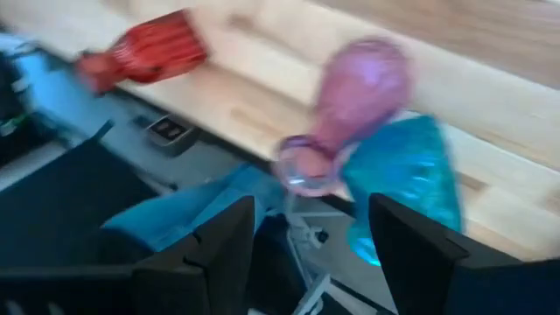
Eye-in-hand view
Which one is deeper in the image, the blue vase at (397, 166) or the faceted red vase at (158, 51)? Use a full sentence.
Of the faceted red vase at (158, 51) and the blue vase at (397, 166), the one with the larger depth is the faceted red vase.
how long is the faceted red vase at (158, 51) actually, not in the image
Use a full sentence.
At its longest, the faceted red vase at (158, 51) measures roughly 11.7 cm.
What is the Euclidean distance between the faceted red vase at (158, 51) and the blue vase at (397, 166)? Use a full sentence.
A straight line from the faceted red vase at (158, 51) to the blue vase at (397, 166) would be 23.4 cm long.
